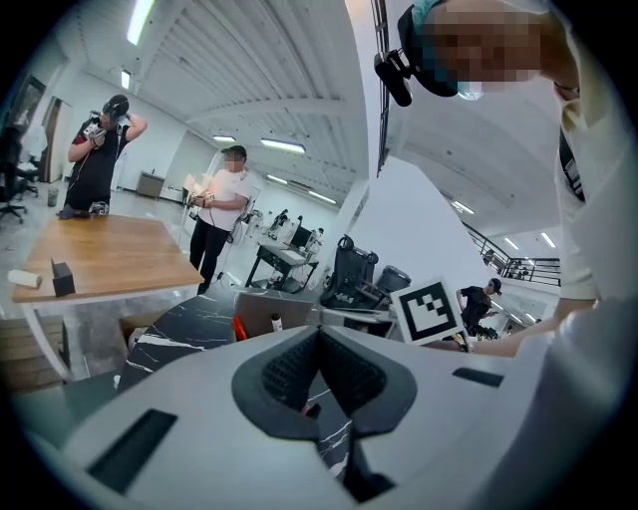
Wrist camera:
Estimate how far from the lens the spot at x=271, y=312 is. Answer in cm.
27.8 cm, roughly.

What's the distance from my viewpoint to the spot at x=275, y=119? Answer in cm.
About 230.0 cm.

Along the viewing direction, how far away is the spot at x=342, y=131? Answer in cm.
I'd say 204.8 cm.

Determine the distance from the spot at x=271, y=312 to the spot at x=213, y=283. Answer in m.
It's about 2.284 m.

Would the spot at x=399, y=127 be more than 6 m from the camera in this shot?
No

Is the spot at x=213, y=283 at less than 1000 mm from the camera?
No

